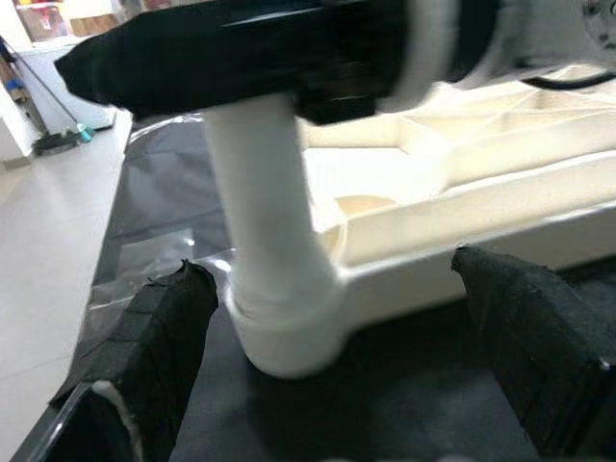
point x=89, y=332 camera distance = 23 centimetres
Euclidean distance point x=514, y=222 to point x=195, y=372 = 18 centimetres
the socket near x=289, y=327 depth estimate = 17 centimetres
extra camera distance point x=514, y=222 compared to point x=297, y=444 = 4 centimetres
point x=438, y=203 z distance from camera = 19 centimetres
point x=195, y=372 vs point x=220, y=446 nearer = point x=195, y=372
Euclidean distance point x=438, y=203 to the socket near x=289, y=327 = 9 centimetres
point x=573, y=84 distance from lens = 20 centimetres
